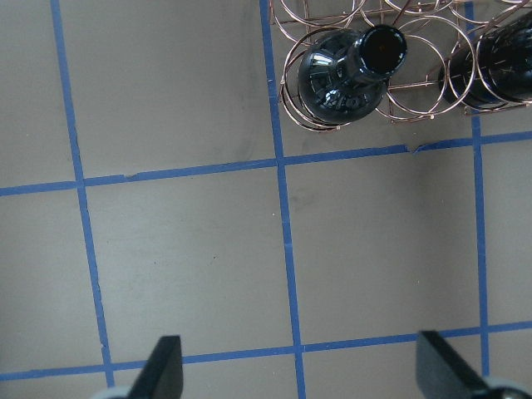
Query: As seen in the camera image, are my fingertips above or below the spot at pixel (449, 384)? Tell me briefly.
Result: In the camera image, the fingertips are above the spot at pixel (449, 384).
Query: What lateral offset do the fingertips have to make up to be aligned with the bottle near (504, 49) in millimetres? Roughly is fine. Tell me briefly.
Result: For the bottle near (504, 49): 183 mm to the right.
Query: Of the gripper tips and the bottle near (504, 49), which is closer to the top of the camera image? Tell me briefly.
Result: The bottle near (504, 49) is closer to the top edge than the gripper tips.
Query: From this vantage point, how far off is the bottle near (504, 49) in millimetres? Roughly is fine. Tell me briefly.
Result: Somewhere near 315 mm.
